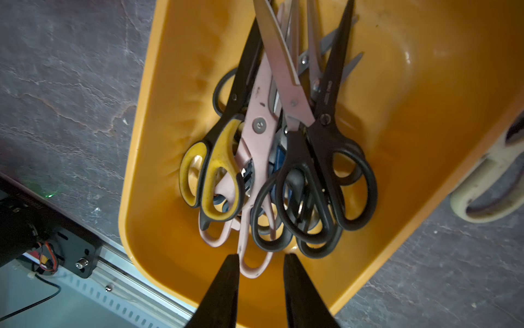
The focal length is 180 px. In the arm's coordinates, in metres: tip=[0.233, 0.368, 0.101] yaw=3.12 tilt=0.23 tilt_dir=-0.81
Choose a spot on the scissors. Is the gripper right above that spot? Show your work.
Scissors: pixel (313, 147)
Going straight down, the gripper lands at: (271, 207)
Error right in the picture ≈ 0.028 m
Error up in the picture ≈ 0.050 m
Picture right, in the arm's axes = (cos(yaw), sin(yaw)) = (cos(3.12), sin(3.12)) = (-1.000, 0.022)
Picture up, in the arm's axes = (-sin(yaw), cos(yaw)) = (-0.022, -1.000)
Move = error right · picture right + error up · picture up = 0.028 · (-1.000, 0.022) + 0.050 · (-0.022, -1.000) = (-0.029, -0.049) m
Goal = tip + move = (0.233, 0.368) + (-0.029, -0.049) = (0.204, 0.319) m
Length of the move = √((-0.029)² + (-0.049)²) = 0.057 m
Lined up (within 0.02 m)? 0.057 ≥ 0.02, so no
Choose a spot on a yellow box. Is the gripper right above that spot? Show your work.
Yellow box: pixel (432, 96)
Going straight down, the gripper lands at: (271, 207)
Error right in the picture ≈ 0.096 m
Error up in the picture ≈ 0.080 m
Picture right, in the arm's axes = (cos(yaw), sin(yaw)) = (cos(3.12), sin(3.12)) = (-1.000, 0.022)
Picture up, in the arm's axes = (-sin(yaw), cos(yaw)) = (-0.022, -1.000)
Move = error right · picture right + error up · picture up = 0.096 · (-1.000, 0.022) + 0.080 · (-0.022, -1.000) = (-0.098, -0.078) m
Goal = tip + move = (0.233, 0.368) + (-0.098, -0.078) = (0.135, 0.290) m
Length of the move = √((-0.098)² + (-0.078)²) = 0.125 m
Lined up (within 0.02 m)? 0.125 ≥ 0.02, so no
